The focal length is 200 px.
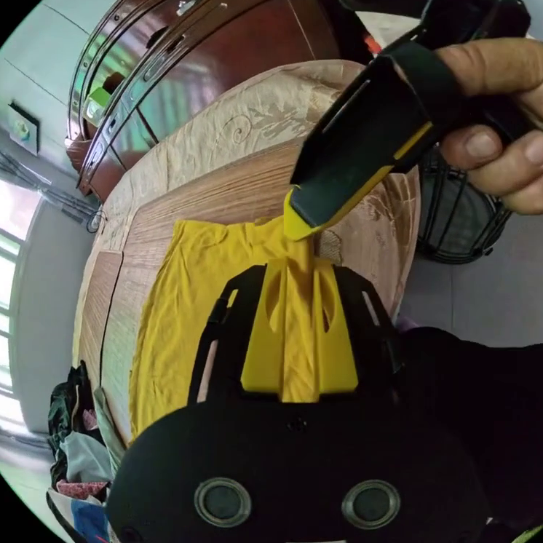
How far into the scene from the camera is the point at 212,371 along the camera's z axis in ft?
0.23

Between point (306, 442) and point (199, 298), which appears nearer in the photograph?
point (306, 442)

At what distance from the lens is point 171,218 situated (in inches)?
21.76

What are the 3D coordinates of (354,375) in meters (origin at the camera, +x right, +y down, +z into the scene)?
(0.027, 0.036, 0.061)

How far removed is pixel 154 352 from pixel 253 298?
43.0cm

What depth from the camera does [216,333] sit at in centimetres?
8.0

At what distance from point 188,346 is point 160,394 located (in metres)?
0.14

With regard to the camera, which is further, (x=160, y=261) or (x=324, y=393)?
(x=160, y=261)

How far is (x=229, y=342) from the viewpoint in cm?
7.7

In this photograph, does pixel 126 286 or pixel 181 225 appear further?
pixel 126 286

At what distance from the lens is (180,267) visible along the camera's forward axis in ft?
1.41

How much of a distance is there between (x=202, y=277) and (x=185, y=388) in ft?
0.67

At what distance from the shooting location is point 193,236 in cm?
43.1

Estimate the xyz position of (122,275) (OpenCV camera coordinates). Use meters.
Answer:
(-0.577, 0.020, 0.683)

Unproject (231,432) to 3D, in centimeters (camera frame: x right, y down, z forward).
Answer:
(-1.2, 4.4, 4.6)

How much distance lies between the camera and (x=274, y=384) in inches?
2.47

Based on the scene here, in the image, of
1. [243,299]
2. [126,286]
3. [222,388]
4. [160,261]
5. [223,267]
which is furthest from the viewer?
[126,286]

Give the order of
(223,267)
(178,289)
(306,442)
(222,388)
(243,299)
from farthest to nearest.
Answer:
1. (178,289)
2. (223,267)
3. (243,299)
4. (222,388)
5. (306,442)

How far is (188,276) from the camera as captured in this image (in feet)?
1.32

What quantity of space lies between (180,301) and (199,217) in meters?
0.20

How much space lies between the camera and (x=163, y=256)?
50.5 cm

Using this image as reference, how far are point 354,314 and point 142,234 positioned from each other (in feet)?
2.58

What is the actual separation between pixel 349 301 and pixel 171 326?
406 mm
